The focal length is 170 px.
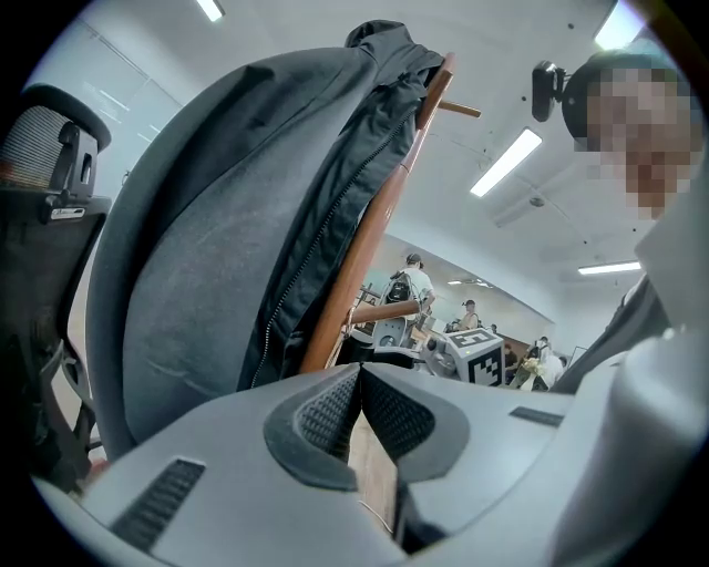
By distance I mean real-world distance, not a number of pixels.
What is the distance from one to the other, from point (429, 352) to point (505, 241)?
418.3cm

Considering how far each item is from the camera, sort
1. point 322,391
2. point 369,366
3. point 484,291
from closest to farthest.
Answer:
point 322,391 → point 369,366 → point 484,291

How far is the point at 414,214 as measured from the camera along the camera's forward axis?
3.12m

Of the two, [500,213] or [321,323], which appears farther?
[500,213]

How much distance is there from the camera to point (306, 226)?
15.4 centimetres

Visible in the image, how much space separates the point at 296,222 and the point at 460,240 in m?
3.68

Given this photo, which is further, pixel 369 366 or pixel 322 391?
pixel 369 366

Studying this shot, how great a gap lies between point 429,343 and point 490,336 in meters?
0.08

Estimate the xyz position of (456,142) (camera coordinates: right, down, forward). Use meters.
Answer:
(1.550, -2.163, 1.896)

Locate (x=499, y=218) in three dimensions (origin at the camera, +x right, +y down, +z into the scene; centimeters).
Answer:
(293.7, -131.0, 270.8)

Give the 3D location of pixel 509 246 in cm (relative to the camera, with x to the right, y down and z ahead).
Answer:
(329.9, -77.5, 283.7)

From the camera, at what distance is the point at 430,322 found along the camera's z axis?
131.20 inches

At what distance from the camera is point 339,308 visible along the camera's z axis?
0.18 m

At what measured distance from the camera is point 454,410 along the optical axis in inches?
1.71

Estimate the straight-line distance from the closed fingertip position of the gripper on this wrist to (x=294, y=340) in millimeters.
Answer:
122

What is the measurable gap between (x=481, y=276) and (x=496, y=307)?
1.36 m

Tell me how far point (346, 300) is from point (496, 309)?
194.84 inches

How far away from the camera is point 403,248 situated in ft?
11.97

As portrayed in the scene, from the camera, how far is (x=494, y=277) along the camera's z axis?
2948 millimetres

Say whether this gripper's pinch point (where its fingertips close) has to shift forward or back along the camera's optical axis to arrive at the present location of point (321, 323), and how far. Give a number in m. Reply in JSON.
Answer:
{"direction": "forward", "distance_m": 0.075}

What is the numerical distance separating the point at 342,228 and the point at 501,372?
245 mm

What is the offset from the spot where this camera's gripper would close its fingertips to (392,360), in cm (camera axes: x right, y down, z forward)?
(4.5, 6.1, 11.8)

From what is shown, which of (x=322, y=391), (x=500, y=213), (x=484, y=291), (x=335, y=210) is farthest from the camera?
(x=484, y=291)

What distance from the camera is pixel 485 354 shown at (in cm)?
15.1

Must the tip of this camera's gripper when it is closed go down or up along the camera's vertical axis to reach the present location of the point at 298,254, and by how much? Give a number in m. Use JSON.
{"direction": "up", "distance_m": 0.080}

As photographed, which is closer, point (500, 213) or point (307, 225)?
point (307, 225)

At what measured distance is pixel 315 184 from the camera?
0.15 meters
